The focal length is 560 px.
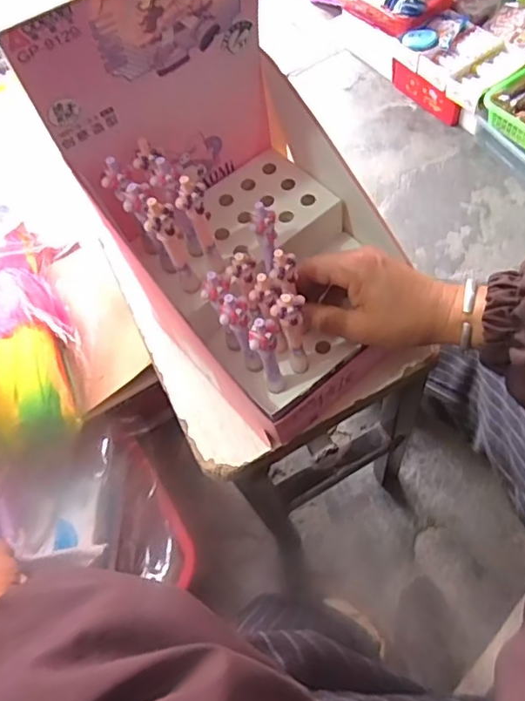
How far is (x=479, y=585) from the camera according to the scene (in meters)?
0.776

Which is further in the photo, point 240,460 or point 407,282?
point 240,460

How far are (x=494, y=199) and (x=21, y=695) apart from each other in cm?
107.3

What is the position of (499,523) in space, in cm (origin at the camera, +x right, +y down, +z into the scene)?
(34.3, 24.6, 80.2)

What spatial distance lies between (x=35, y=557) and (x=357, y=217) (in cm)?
39.7

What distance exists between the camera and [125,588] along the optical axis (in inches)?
13.40

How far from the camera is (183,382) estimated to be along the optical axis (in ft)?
1.651

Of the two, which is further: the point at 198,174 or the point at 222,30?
the point at 198,174

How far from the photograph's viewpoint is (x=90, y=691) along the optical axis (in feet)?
0.892

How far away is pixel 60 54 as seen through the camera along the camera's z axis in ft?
1.038

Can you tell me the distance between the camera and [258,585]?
2.720 feet

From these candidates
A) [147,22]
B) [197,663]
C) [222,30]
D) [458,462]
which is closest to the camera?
[197,663]

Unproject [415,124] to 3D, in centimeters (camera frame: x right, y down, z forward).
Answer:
(34.1, -50.3, 116.7)

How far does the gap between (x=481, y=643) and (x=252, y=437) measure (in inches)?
20.79

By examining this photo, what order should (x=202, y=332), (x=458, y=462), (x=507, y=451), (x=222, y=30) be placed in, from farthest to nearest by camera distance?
1. (x=458, y=462)
2. (x=507, y=451)
3. (x=202, y=332)
4. (x=222, y=30)

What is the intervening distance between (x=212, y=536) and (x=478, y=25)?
113.3cm

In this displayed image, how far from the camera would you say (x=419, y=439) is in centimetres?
87.3

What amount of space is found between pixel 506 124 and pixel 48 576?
3.439 feet

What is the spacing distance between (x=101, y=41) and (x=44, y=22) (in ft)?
0.119

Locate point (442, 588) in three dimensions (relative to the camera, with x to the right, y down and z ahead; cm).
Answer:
(25.1, 32.5, 78.4)

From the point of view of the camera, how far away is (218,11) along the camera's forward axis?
1.171ft

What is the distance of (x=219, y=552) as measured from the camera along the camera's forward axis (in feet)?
2.750

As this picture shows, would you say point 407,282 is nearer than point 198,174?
Yes
